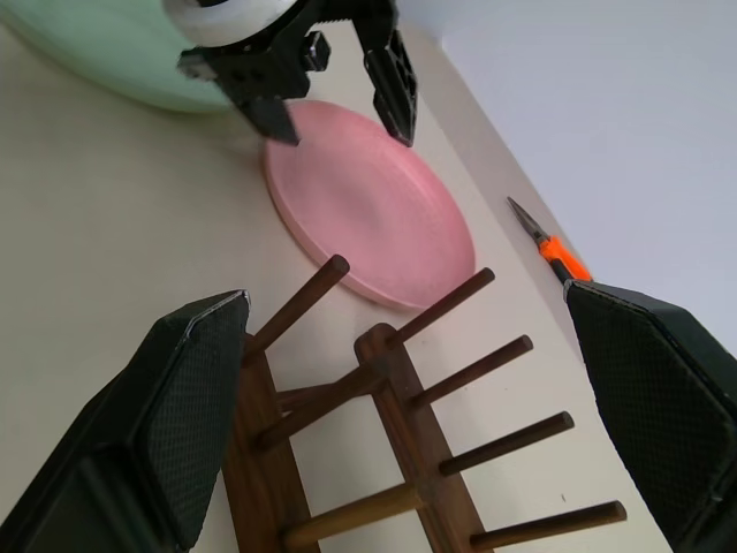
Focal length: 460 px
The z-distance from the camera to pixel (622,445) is 8 centimetres.
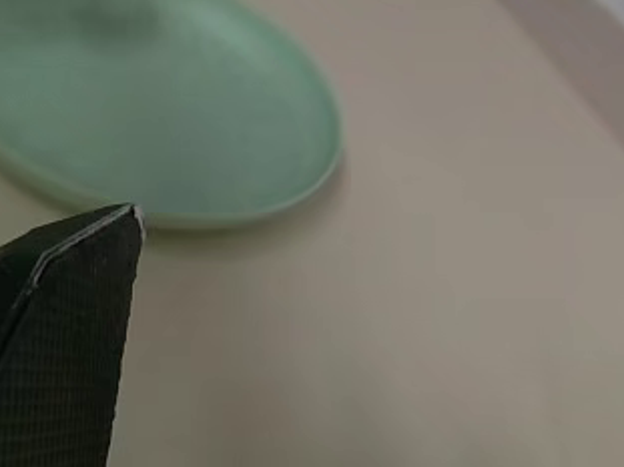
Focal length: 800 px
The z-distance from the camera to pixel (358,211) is 38 centimetres.
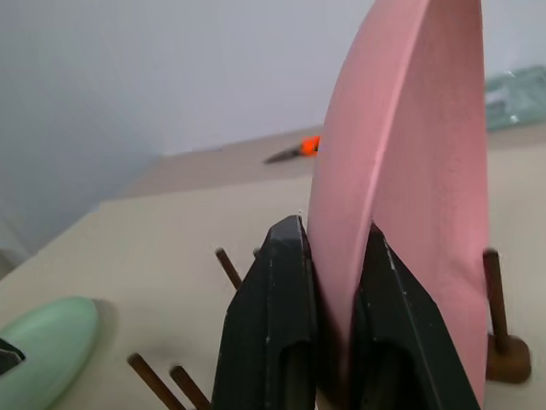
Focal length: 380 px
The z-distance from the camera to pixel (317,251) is 7 centimetres.
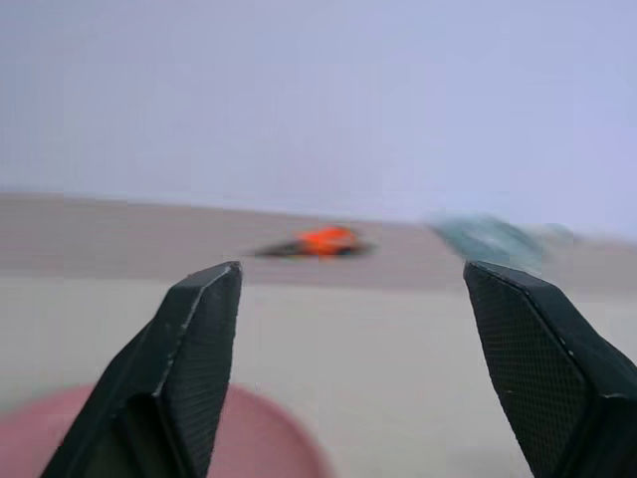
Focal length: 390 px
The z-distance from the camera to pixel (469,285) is 10 centimetres.
